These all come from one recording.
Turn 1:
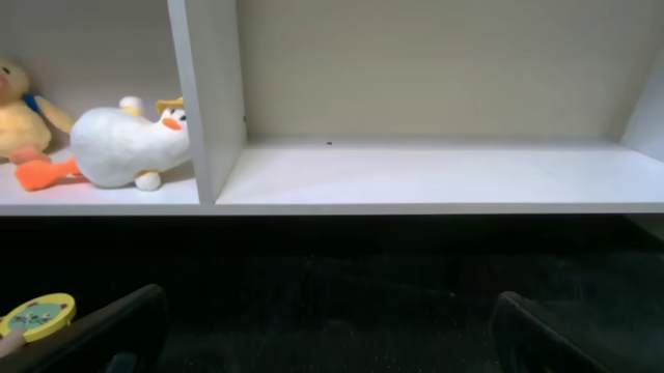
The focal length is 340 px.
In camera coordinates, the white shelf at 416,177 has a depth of thirty-five centimetres.
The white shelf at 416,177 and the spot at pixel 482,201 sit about seven centimetres from each other.
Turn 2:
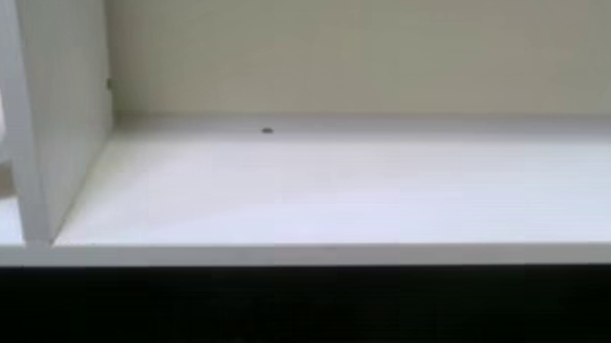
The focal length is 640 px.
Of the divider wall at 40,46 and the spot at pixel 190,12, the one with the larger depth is the spot at pixel 190,12.
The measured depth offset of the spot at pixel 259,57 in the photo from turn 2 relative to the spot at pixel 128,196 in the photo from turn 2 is twelve centimetres.
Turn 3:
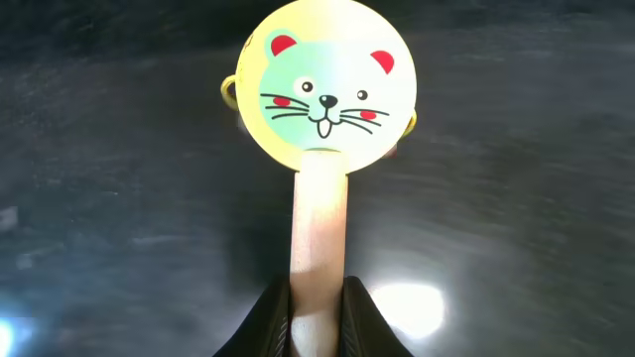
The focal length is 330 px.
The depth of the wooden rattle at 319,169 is nine centimetres.
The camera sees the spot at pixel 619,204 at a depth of seventeen centimetres.
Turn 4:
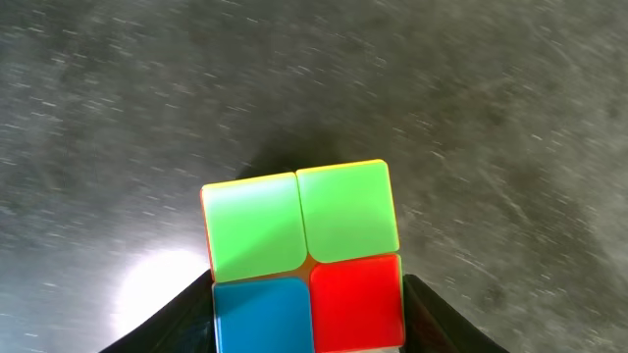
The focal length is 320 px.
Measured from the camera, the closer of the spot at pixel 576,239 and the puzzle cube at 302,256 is the puzzle cube at 302,256.
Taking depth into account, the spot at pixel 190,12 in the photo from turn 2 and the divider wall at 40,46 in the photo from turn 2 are seventeen centimetres apart.
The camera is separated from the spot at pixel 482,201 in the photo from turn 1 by thirty-one centimetres.
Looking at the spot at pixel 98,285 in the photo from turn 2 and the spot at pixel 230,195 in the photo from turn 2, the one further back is the spot at pixel 98,285 in the photo from turn 2.
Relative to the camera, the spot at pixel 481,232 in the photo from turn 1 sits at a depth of forty-four centimetres.
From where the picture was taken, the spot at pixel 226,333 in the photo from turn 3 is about sixteen centimetres away.
